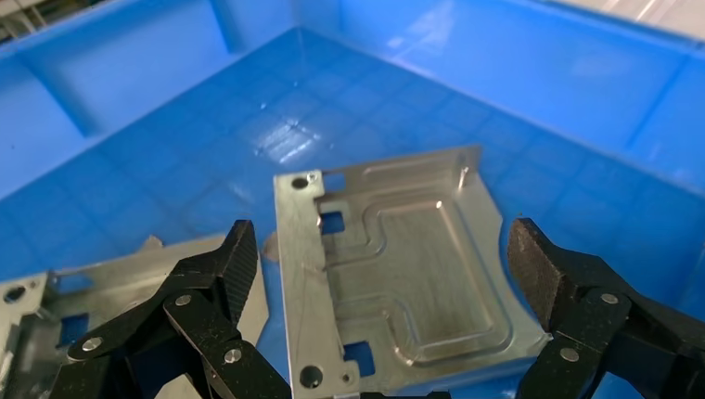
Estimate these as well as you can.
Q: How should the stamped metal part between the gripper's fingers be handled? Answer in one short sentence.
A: Grip it gently by its opposite sides so the thin metal doesn't bend.
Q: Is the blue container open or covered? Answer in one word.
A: Open
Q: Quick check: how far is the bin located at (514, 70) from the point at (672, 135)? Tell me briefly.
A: It comes to 4.3 in.
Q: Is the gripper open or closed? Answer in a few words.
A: It is open.
